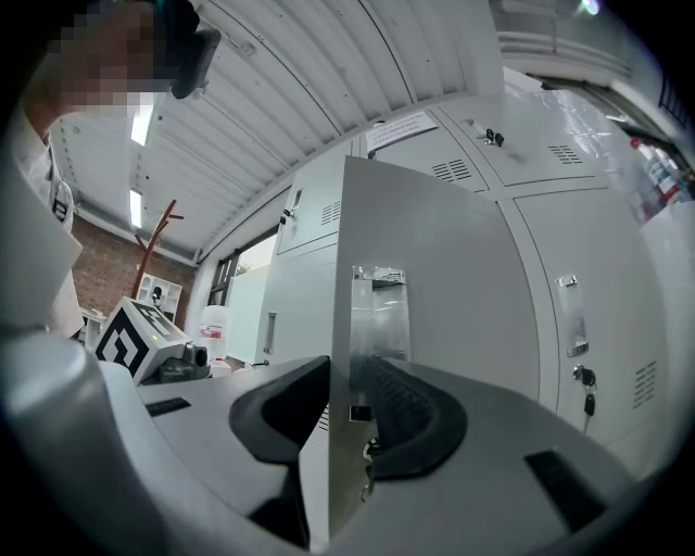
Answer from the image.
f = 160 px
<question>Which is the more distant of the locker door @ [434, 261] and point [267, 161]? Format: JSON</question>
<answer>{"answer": "point [267, 161]"}</answer>
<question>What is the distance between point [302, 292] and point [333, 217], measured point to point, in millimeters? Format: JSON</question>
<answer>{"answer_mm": 200}</answer>
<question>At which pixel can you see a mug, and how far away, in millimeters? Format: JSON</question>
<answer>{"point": null, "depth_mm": null}</answer>
